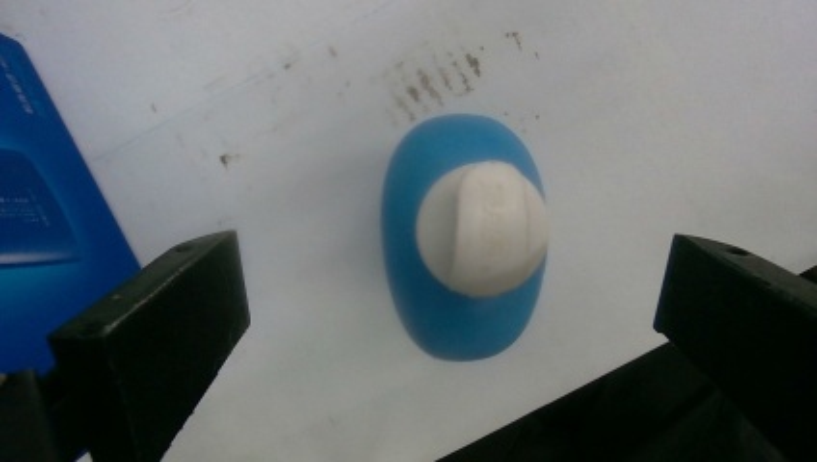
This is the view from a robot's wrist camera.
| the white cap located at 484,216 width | 1.2 inches |
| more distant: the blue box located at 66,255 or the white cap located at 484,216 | the blue box |
